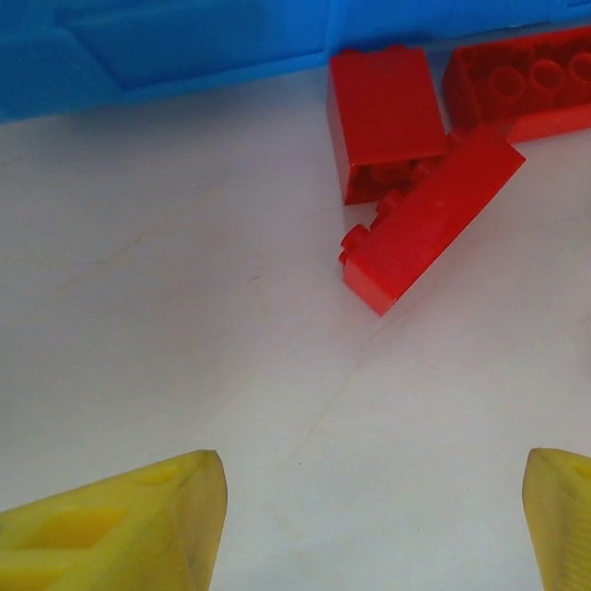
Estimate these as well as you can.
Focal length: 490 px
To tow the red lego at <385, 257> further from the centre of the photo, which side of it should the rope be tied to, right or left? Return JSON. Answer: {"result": "right"}
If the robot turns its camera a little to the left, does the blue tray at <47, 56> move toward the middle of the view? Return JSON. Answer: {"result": "yes"}
